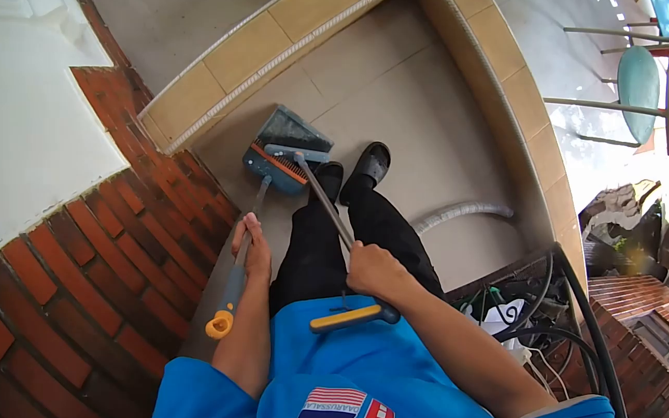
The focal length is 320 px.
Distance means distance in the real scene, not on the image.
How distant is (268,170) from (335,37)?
526mm

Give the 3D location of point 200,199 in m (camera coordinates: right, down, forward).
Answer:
(-0.445, -0.026, 0.994)

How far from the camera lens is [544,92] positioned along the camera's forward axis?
1.15m

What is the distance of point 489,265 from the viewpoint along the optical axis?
1.36 meters

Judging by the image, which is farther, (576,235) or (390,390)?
(576,235)

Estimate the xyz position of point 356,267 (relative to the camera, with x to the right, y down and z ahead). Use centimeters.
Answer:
(3.2, 8.5, 45.9)

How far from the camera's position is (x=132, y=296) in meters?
0.52

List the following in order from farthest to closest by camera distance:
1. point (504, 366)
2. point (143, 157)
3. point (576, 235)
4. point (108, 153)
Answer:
point (576, 235) > point (143, 157) > point (108, 153) > point (504, 366)

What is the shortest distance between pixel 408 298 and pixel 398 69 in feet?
2.95

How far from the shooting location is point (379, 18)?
97.0cm

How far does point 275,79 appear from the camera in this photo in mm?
1035

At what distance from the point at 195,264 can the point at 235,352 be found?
0.42m

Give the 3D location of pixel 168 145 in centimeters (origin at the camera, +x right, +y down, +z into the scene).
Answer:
(-53.2, -19.8, 91.2)

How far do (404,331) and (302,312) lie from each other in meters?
0.17

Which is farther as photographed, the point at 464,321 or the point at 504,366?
the point at 464,321

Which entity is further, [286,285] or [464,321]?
[286,285]

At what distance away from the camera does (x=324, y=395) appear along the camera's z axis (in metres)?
0.28

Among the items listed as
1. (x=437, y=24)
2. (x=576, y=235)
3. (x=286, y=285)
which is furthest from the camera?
(x=576, y=235)

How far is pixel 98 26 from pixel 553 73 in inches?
75.40

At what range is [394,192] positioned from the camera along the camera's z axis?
1.19 meters

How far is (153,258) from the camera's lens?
0.64 metres

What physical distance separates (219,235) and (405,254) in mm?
612

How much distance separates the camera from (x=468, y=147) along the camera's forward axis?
1.18 meters
